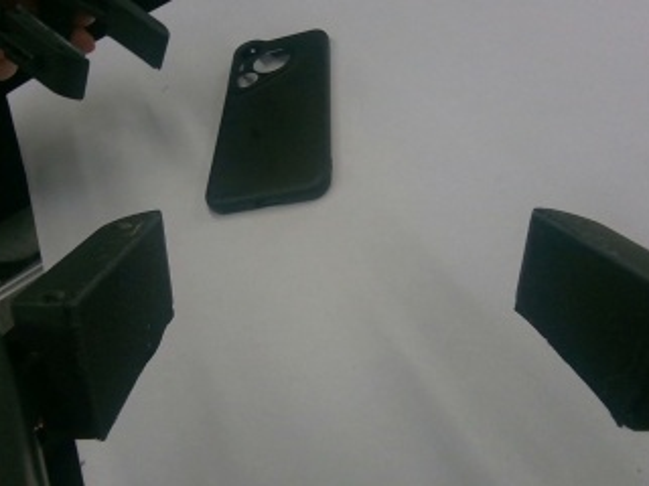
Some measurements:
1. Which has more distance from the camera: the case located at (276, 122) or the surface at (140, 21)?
case located at (276, 122)
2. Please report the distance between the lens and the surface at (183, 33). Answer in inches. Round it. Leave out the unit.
16
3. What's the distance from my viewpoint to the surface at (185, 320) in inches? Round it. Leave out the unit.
9
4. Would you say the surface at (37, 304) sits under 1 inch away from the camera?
No
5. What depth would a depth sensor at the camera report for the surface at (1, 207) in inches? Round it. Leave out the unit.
48
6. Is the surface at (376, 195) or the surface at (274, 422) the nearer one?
surface at (274, 422)
